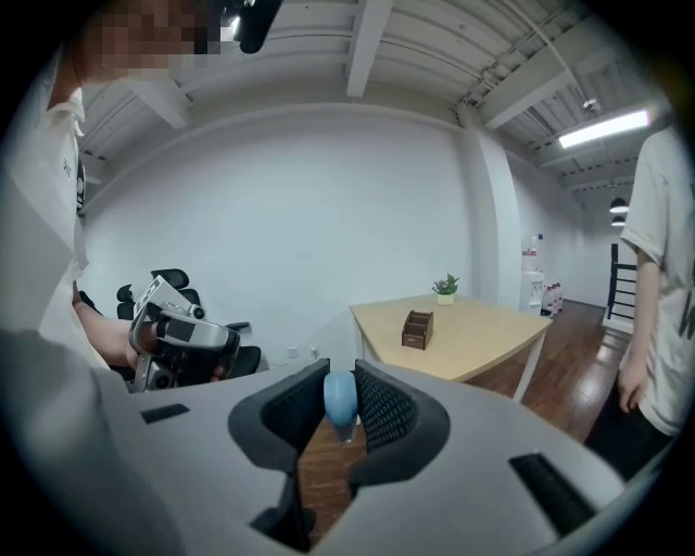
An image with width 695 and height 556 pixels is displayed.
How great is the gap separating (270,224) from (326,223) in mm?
424

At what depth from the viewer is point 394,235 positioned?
127.6 cm

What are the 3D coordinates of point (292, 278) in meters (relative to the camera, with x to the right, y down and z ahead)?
(-0.406, -0.001, 1.217)

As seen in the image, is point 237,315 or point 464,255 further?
point 464,255

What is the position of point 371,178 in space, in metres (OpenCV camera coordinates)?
(0.211, -0.811, 1.199)

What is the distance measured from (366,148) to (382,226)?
0.70 metres

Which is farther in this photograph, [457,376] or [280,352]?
[280,352]

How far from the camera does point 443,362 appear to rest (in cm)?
47.2

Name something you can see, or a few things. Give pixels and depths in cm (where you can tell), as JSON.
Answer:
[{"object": "little green plant", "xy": [445, 287], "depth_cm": 101.0}, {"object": "blue utility knife", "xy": [339, 403]}]

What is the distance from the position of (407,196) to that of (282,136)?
3.850 feet

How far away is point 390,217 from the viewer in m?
1.25

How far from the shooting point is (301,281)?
1229 millimetres

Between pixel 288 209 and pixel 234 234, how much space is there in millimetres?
476

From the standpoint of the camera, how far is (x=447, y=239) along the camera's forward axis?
4.395ft

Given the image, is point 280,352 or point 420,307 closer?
point 420,307

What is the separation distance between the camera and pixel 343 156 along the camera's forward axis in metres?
1.15

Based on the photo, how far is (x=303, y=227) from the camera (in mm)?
1183

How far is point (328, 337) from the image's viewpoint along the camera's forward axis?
4.315ft
